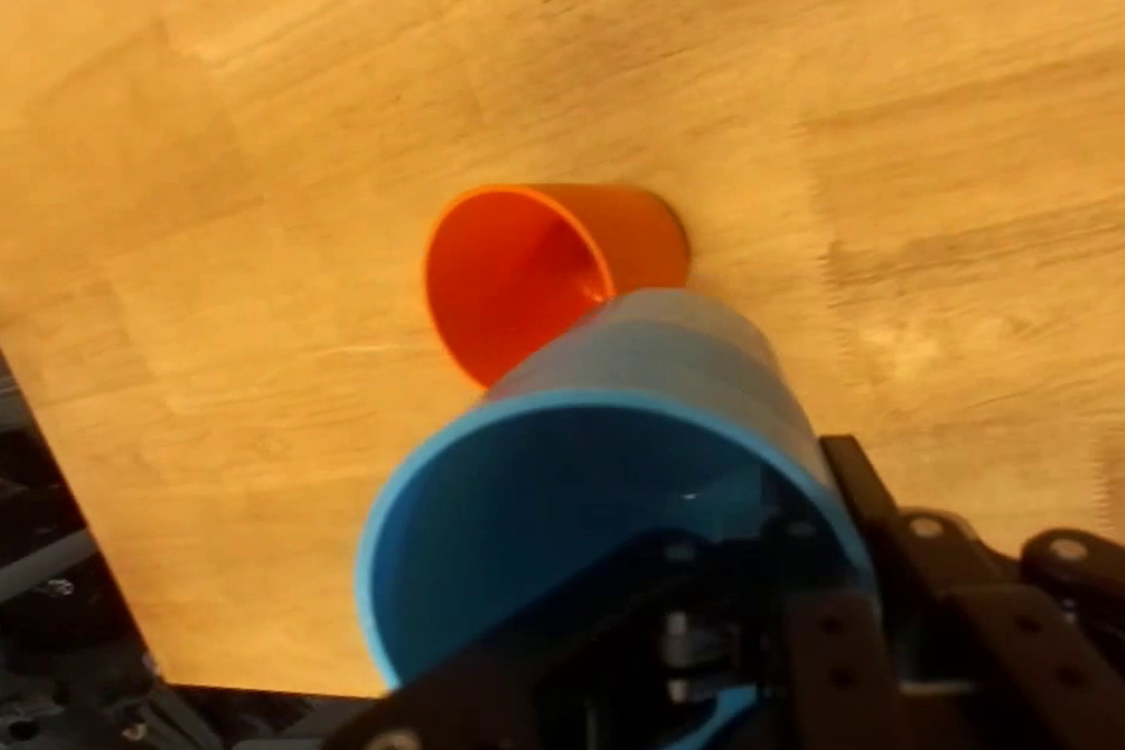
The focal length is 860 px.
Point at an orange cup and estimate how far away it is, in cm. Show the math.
Position in the image: (539, 247)
Endpoints: (430, 313), (654, 196)
Span in pixels = √((654 − 430)² + (313 − 196)²) = 253 px
True span ≈ 9.5 cm
Depth = focal length × true span / span in pixels = 860 × 9.5 / 253 = 32.3 cm
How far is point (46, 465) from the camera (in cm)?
201.2
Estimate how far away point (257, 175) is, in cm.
43.3
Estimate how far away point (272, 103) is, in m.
0.412
